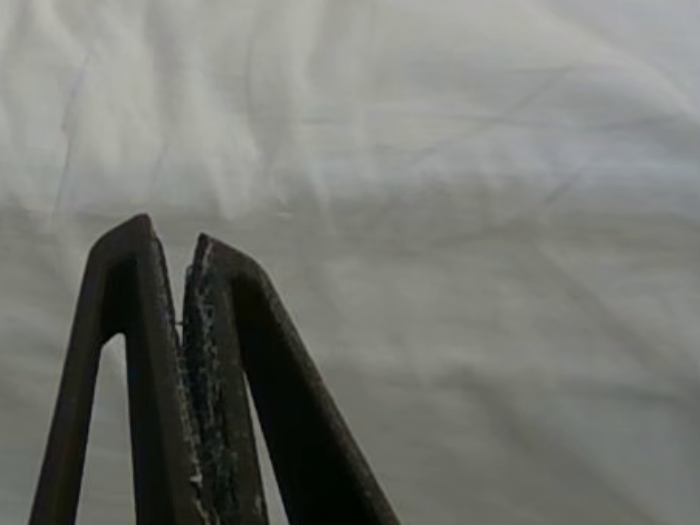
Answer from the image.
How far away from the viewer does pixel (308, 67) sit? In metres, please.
~0.329 metres

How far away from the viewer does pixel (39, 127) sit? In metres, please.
~0.311 metres

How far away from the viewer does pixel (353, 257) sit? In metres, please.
~0.328 metres

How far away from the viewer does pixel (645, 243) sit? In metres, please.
~0.344 metres

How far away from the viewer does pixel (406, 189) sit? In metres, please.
~0.323 metres

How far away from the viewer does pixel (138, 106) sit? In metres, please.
~0.318 metres

